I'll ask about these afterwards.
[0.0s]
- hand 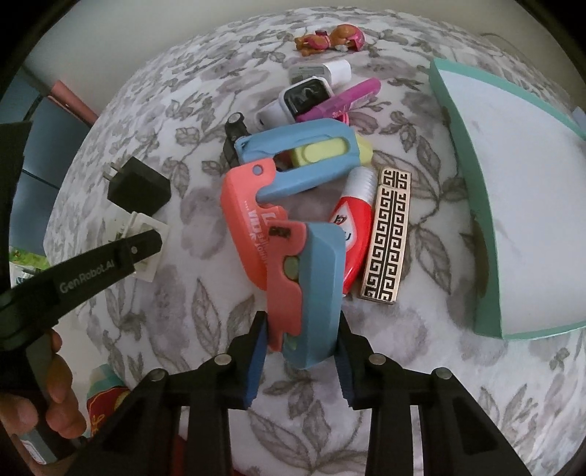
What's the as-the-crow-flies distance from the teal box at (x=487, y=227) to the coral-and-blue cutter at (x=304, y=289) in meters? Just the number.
0.105
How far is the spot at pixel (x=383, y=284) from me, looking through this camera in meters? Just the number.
0.110
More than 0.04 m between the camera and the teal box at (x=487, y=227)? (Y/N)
Y
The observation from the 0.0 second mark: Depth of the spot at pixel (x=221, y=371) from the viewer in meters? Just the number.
0.069
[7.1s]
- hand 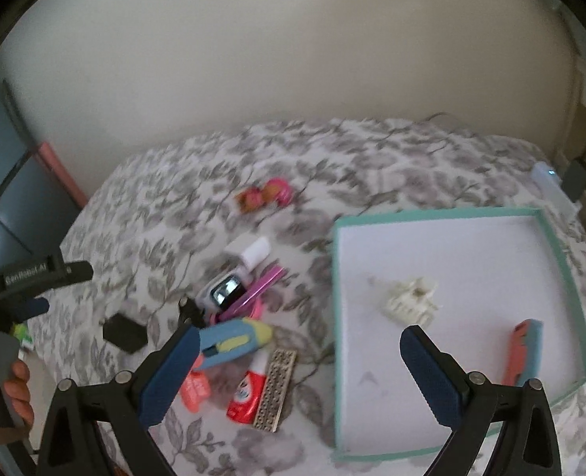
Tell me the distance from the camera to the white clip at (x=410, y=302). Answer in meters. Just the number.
0.169
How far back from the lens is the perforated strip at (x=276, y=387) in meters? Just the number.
0.184
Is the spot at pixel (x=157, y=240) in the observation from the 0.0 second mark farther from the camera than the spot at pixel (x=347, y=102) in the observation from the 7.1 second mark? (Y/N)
N
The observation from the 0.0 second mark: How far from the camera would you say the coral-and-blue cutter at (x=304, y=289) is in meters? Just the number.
0.089
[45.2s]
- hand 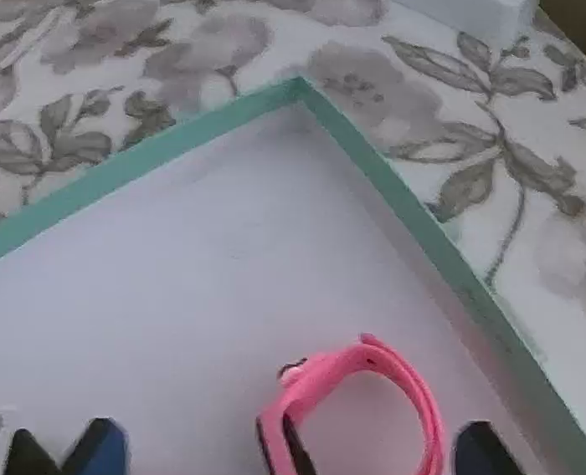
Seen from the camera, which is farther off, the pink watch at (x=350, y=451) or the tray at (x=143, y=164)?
tray
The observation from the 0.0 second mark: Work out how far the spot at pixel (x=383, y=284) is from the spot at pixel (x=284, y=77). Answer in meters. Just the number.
0.229
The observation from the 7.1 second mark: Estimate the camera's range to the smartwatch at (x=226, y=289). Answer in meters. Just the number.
0.236
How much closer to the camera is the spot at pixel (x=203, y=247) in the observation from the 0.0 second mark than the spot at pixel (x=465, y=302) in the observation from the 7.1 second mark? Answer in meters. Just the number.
0.035
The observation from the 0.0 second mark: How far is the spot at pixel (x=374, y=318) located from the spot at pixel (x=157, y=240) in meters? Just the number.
0.164
